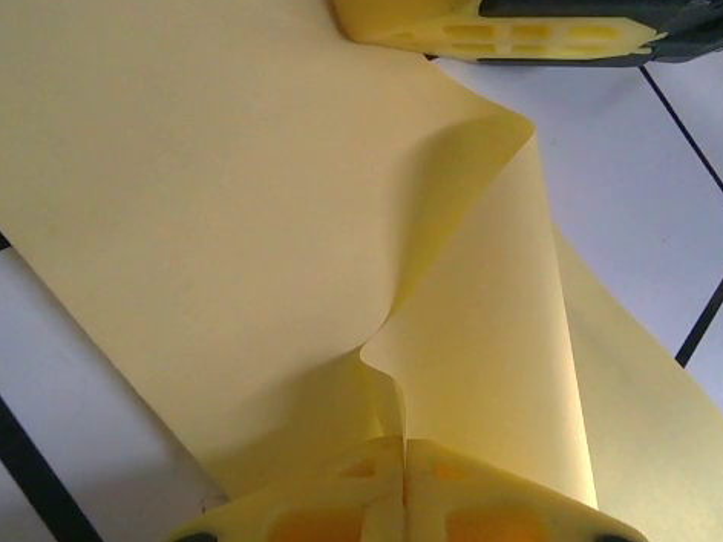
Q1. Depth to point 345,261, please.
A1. 112 millimetres

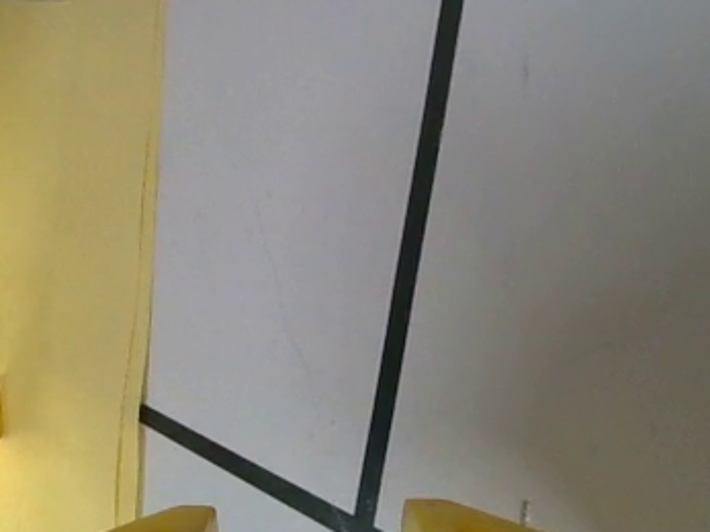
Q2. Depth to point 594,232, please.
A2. 102 millimetres

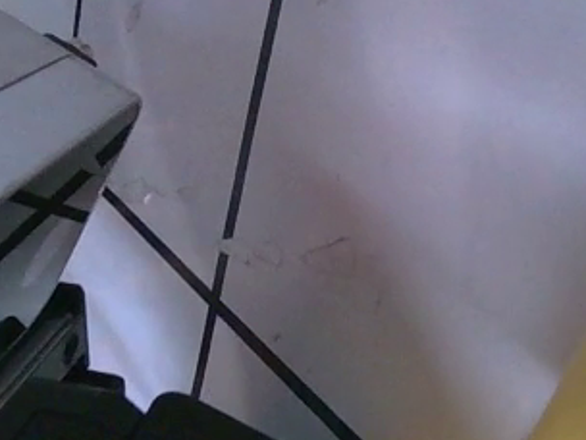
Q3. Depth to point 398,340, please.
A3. 132 millimetres

